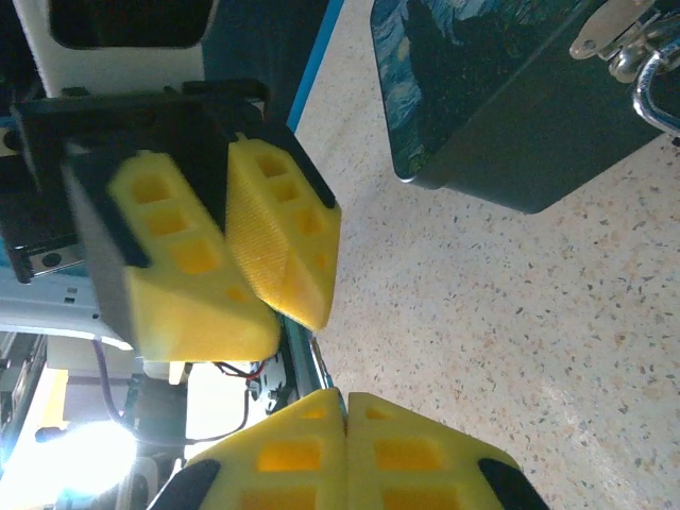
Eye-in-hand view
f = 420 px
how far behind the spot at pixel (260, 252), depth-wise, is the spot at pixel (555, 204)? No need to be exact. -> 0.06 m
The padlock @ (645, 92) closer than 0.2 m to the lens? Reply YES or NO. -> YES
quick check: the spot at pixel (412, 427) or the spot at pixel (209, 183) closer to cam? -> the spot at pixel (412, 427)
